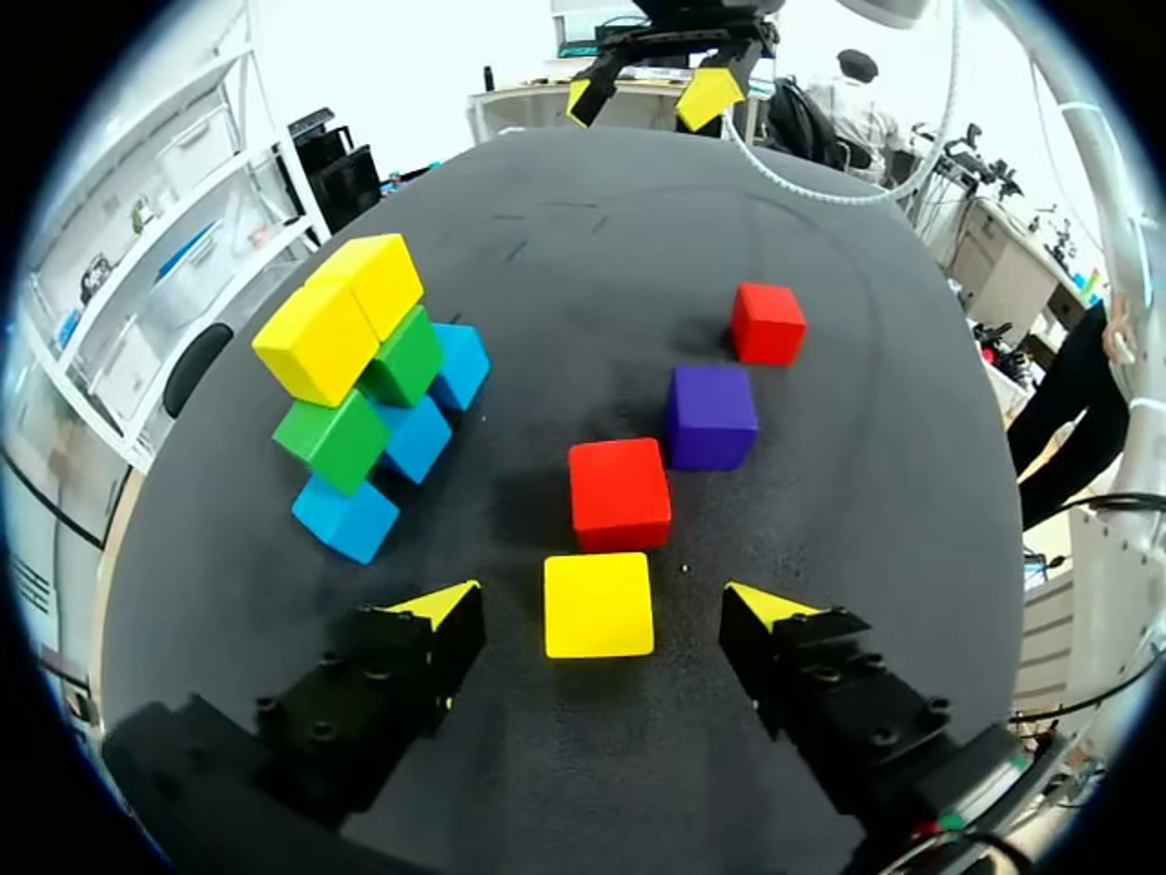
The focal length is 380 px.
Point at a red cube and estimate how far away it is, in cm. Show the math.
Pixel: (622, 505)
Edges: (572, 501), (667, 492)
Apparent size = sqrt((667 - 572)**2 + (501 - 492)**2) = 95 px
Actual size ~ 3.0 cm
Distance = focal length * actual size / apparent size = 380 * 3.0 / 95 = 12.0 cm
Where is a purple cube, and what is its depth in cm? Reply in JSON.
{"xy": [715, 427], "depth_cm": 13.2}
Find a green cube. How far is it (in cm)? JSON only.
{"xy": [337, 442], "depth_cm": 10.7}
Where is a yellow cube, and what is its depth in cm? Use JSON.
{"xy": [596, 597], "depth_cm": 10.4}
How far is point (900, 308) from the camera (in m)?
0.217
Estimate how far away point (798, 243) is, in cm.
25.8
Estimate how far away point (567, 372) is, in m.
0.188
